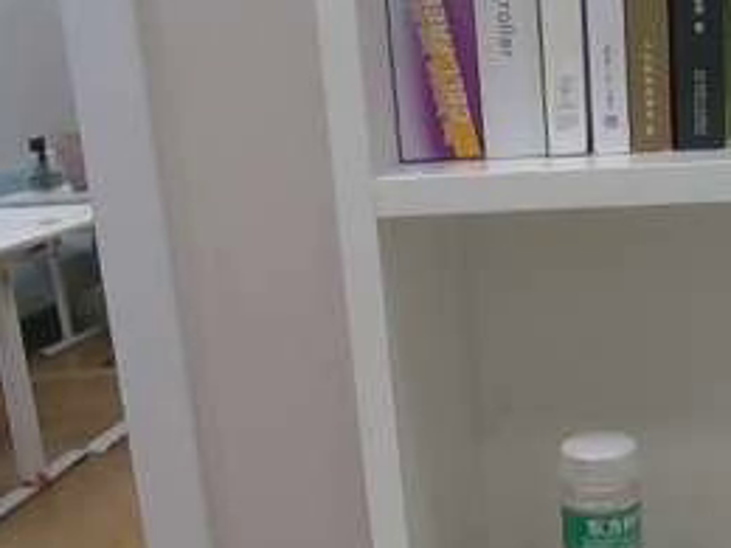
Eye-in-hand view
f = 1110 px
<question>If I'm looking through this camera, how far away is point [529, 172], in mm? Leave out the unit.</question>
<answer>494</answer>
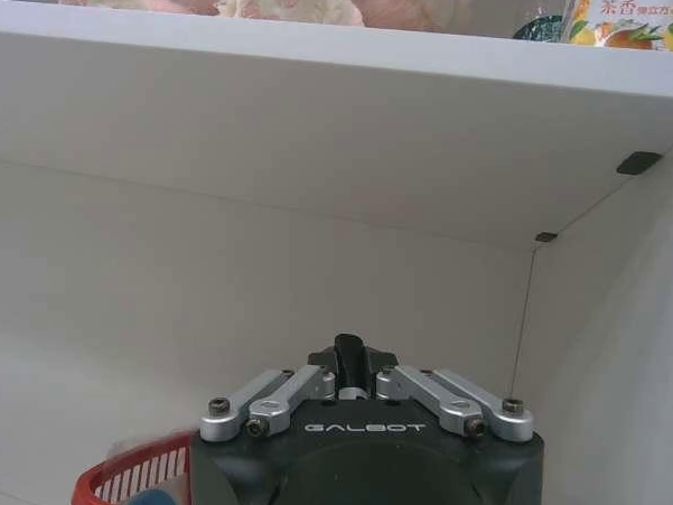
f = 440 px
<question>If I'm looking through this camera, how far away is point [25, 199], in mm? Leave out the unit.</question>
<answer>478</answer>
